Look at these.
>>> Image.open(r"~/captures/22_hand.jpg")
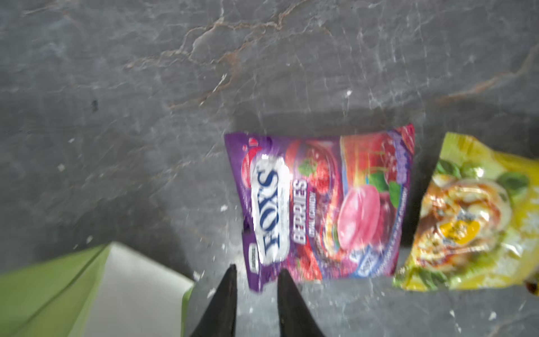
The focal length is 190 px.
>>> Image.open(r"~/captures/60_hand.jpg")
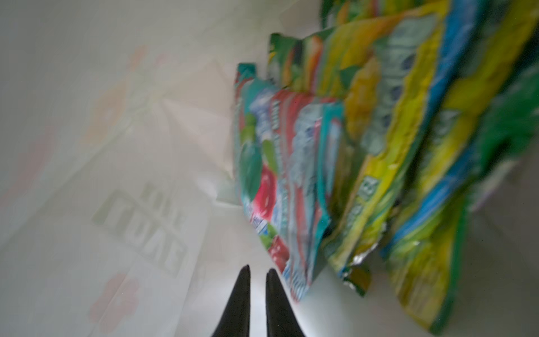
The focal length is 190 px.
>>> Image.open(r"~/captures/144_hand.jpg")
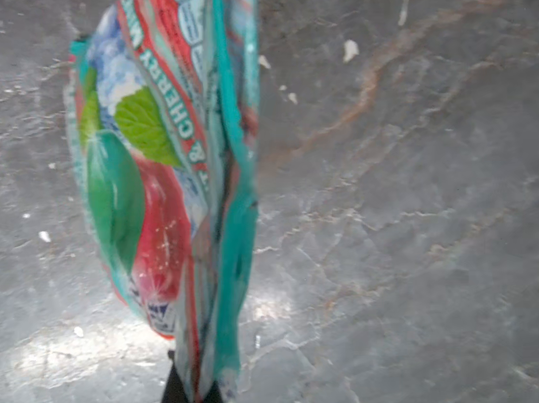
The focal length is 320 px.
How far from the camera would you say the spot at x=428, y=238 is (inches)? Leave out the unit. 8.4
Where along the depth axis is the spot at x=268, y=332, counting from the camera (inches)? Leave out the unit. 7.9
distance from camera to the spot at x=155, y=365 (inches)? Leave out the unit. 7.3
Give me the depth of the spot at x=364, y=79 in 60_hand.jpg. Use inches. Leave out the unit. 3.5
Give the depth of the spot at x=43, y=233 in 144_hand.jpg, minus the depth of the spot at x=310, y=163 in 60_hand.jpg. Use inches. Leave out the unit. 2.0
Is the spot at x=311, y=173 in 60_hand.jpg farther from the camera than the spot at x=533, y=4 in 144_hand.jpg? No
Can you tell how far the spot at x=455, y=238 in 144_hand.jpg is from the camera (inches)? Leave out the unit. 8.6
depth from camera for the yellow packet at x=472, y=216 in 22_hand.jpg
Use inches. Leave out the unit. 5.5
